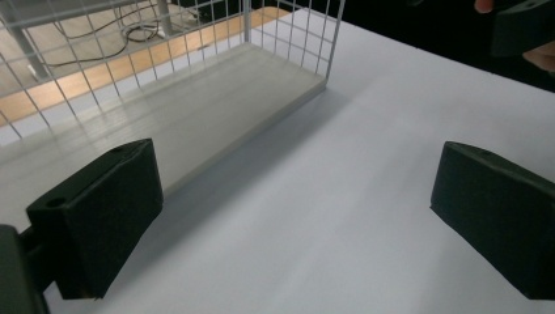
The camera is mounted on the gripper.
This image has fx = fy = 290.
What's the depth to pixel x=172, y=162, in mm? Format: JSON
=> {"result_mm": 266}
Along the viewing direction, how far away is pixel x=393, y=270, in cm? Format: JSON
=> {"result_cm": 22.2}
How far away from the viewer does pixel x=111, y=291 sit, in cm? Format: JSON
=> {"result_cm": 19.8}
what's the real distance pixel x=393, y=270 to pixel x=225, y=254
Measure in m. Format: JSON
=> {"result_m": 0.132}
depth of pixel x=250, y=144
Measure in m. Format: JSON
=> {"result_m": 0.311}
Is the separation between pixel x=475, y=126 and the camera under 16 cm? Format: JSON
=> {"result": false}
